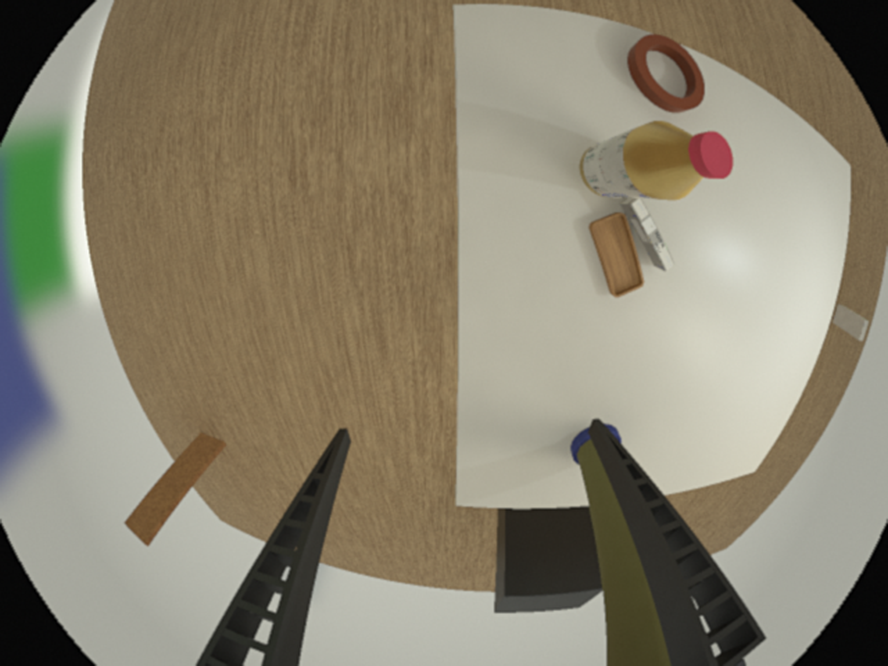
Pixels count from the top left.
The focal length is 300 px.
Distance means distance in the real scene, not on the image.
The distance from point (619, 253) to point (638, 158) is 17.5 centimeters.
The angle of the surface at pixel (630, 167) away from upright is 1 degree.
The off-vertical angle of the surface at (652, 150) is 26 degrees.
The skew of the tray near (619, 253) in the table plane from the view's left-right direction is 63 degrees.
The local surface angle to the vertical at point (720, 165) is 90 degrees.
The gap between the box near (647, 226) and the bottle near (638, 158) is 1.0 centimeters.
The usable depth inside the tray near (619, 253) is 0.8 centimeters.
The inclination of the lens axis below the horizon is 64 degrees.
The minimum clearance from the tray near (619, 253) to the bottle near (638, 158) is 2.0 centimeters.
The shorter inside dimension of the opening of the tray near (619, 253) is 4.2 centimeters.
